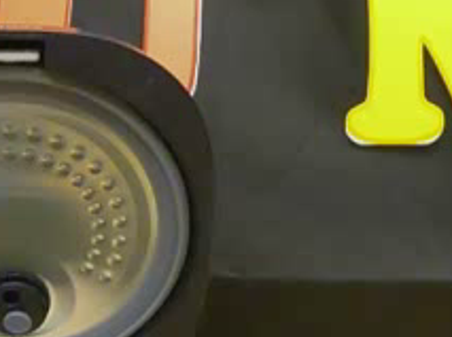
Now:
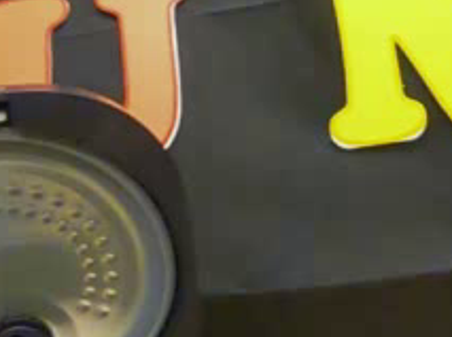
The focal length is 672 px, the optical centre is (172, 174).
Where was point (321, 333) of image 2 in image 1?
[304, 328]
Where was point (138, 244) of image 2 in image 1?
[154, 210]
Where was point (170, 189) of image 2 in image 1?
[198, 155]
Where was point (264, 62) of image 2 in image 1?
[287, 46]
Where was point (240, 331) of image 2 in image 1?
[226, 318]
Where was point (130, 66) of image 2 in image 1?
[151, 32]
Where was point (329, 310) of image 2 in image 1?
[317, 305]
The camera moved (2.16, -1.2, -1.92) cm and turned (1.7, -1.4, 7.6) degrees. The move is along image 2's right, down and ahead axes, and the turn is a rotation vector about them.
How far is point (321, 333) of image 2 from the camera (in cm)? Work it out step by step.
In image 1: (304, 328)
Lens distortion: too large to triangulate
Depth by eye ≈ 72.0 cm
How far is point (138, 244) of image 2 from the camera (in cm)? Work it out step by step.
In image 1: (154, 210)
Lens distortion: too large to triangulate
Depth by eye ≈ 37.0 cm
